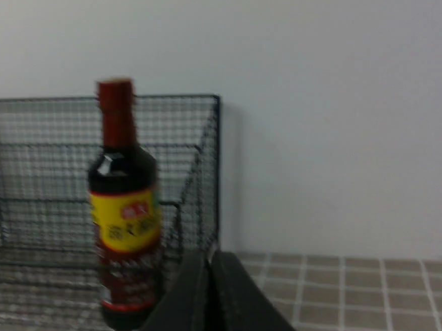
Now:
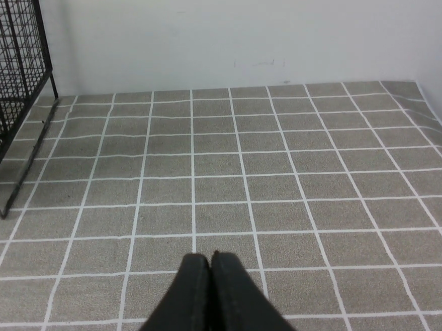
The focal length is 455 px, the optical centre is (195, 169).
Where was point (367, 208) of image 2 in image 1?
out of view
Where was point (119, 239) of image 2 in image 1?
out of view
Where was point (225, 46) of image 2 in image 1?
[376, 220]
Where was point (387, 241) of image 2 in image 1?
out of view
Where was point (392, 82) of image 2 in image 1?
out of view
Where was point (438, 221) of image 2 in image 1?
out of view
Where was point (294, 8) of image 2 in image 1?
out of view
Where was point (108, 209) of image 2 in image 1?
out of view
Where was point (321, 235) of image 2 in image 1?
out of view
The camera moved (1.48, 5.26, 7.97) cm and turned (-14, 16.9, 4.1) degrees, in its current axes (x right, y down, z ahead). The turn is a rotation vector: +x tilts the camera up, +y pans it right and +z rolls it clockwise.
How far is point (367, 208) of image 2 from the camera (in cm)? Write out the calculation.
Match in image 1: out of view, so can't triangulate
Depth ≈ 38.0 cm
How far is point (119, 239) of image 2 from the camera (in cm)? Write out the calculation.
Match in image 1: out of view, so can't triangulate
Depth ≈ 35.7 cm
